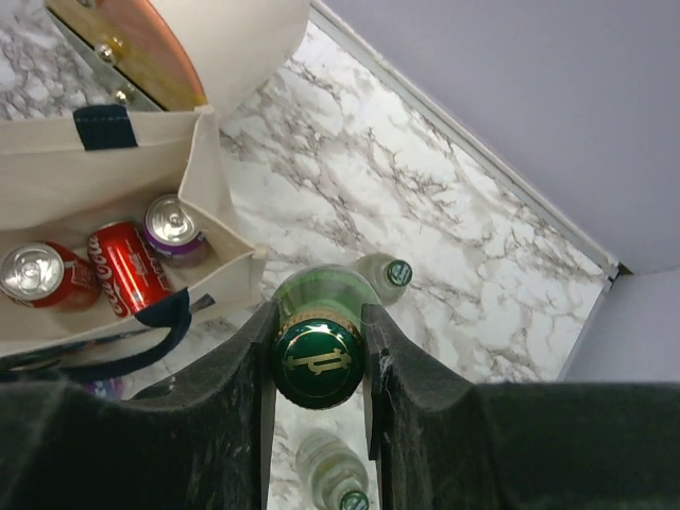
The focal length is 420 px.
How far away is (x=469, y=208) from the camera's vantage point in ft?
2.130

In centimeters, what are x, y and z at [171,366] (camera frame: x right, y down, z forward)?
(-20.6, 13.2, 50.4)

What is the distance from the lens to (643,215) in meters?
0.614

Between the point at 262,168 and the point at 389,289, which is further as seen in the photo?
the point at 262,168

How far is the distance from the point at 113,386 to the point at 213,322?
0.129 meters

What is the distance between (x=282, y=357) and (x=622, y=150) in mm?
623

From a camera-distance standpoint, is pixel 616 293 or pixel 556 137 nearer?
pixel 556 137

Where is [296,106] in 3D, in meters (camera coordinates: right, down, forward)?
(-0.065, -0.218, 0.606)

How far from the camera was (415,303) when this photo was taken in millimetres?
598

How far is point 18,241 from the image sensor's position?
15.33 inches

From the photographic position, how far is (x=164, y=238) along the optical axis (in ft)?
1.373

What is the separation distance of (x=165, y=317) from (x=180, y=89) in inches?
9.46

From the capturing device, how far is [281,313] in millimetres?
146

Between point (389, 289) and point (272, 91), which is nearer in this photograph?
point (389, 289)

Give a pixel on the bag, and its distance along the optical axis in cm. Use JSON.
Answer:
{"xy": [106, 175], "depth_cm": 34.6}

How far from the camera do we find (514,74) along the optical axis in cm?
55.7

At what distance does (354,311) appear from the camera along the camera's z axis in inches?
5.94

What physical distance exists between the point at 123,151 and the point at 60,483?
0.341m
